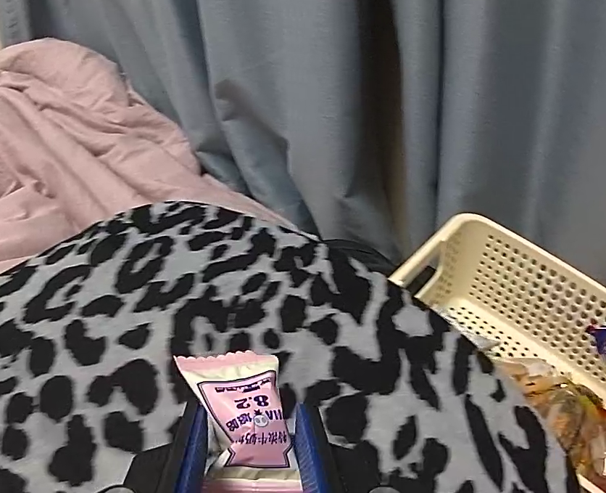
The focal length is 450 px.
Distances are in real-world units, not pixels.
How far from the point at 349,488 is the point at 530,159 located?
1.496 ft

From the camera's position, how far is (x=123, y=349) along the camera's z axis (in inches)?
9.01

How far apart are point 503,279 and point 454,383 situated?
0.230 metres

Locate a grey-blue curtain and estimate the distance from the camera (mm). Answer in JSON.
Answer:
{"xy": [471, 38], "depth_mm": 346}

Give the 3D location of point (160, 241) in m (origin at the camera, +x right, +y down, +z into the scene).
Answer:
(-0.101, -0.005, 0.306)

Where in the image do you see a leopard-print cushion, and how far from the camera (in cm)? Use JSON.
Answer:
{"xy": [0, 401], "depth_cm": 18.9}

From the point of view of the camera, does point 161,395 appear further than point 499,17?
No

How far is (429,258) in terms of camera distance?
15.30 inches

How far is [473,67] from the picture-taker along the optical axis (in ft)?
1.183

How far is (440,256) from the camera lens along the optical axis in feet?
1.334

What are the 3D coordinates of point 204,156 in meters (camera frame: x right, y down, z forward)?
(-0.161, -0.151, 0.718)

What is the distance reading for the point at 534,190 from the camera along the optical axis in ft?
1.501

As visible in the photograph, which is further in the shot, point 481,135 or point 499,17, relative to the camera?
point 481,135

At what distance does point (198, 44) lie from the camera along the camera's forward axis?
59.0 cm

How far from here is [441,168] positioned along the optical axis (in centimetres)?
44.8

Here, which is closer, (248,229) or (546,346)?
(248,229)

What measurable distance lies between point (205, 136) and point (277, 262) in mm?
448

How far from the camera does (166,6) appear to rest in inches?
22.11

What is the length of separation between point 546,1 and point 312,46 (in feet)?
0.774
